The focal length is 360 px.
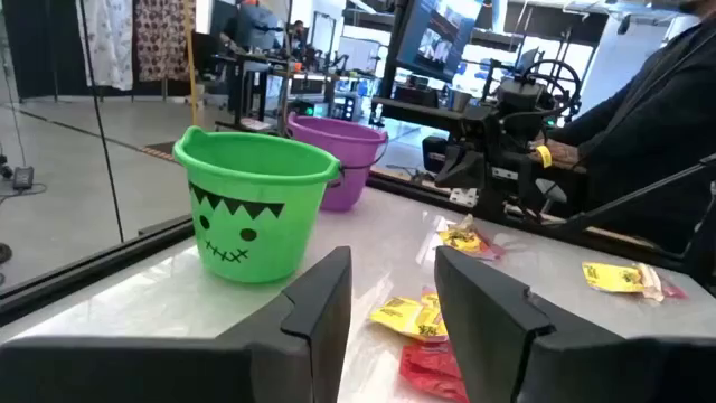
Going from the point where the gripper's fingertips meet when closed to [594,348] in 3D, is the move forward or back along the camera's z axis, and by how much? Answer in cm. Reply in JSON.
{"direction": "back", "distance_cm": 6.5}

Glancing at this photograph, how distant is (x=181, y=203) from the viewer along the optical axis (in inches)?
99.10

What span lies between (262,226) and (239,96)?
4.25 meters

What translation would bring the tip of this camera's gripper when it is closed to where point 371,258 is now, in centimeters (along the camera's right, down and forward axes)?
(0.4, 5.0, 36.2)

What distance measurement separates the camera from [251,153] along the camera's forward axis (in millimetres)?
464

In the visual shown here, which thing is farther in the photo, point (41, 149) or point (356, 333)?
point (41, 149)

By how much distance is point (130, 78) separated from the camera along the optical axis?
443.1 cm

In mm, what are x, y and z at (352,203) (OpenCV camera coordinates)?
(-14, -3, 632)

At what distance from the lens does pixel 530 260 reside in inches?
21.18

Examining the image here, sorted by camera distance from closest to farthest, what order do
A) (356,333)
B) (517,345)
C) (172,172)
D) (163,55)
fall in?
1. (517,345)
2. (356,333)
3. (172,172)
4. (163,55)

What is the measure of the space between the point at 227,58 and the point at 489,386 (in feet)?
15.25

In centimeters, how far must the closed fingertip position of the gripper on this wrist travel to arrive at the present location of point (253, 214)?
26.6

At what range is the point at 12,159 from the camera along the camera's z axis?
2.75 m

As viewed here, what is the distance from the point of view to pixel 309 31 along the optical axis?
445.1 centimetres

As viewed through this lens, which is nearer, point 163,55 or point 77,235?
point 77,235

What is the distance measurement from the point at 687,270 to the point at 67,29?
5.60 metres

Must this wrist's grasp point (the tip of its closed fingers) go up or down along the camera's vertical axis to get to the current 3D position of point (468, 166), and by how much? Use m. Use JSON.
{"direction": "up", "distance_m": 0.076}

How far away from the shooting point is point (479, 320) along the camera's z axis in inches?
3.00

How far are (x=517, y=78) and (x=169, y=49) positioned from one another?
4772 millimetres

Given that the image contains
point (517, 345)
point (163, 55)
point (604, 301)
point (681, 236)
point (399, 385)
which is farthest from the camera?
point (163, 55)

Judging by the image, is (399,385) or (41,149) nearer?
(399,385)

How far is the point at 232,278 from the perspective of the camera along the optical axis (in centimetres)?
38.2

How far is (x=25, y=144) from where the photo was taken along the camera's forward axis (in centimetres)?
303.5

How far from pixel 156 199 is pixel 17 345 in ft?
9.34

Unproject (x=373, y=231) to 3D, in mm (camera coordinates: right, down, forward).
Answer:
(18, 39, 548)

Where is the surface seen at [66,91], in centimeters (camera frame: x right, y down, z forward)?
(-352.2, -136.1, 428.7)

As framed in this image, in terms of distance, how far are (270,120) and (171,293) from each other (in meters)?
4.25
